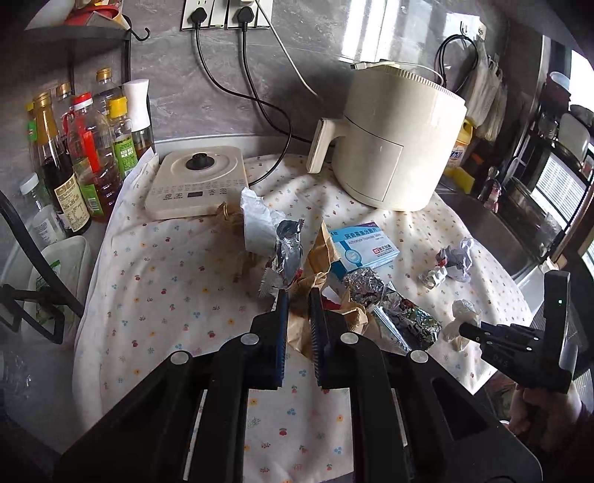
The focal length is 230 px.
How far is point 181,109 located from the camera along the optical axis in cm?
38.7

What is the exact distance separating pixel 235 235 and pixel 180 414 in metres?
0.266

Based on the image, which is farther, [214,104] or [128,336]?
[214,104]

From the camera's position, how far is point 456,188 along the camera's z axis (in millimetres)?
585

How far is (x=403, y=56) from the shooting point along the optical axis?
0.399 m

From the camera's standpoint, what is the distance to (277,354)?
0.071 metres

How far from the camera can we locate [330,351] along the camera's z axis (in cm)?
7.1

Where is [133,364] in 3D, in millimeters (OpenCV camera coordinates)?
(-164, 127, 158)

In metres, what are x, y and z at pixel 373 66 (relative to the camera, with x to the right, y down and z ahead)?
(0.117, -0.263, 0.263)

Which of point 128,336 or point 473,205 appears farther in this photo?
point 473,205

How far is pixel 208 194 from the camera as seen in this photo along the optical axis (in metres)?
0.329

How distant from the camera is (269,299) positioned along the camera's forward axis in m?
0.248

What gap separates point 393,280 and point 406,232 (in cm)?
11.8

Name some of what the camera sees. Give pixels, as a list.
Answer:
- crumpled brown paper bag (319, 256)

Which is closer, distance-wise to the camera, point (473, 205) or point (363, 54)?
point (363, 54)

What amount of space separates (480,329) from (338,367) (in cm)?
23.9

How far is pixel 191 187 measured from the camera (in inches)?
13.37

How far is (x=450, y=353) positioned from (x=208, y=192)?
41.5 centimetres
